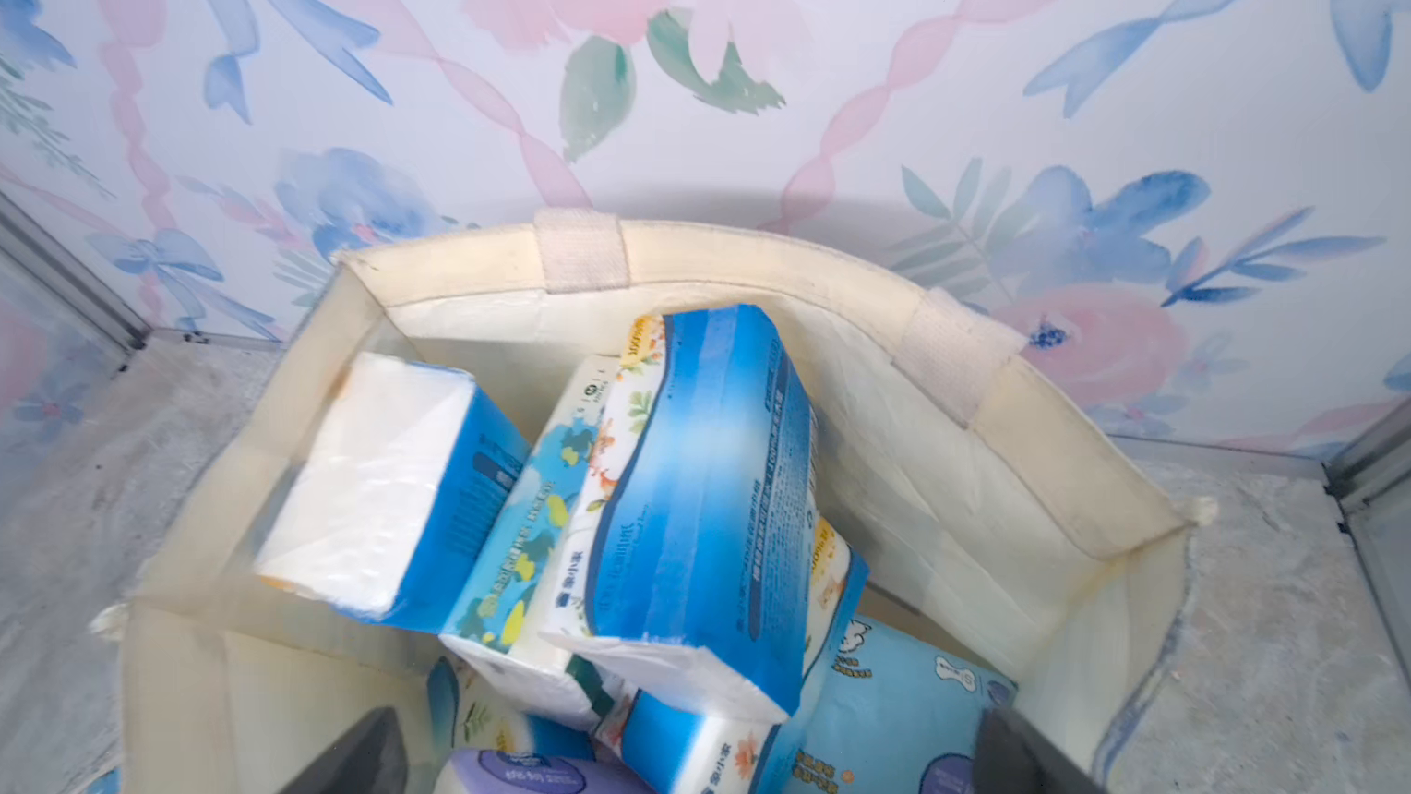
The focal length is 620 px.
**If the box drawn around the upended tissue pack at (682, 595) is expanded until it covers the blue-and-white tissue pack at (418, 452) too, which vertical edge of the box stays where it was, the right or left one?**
right

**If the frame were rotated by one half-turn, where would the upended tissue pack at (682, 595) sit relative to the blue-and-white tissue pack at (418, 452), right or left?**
left

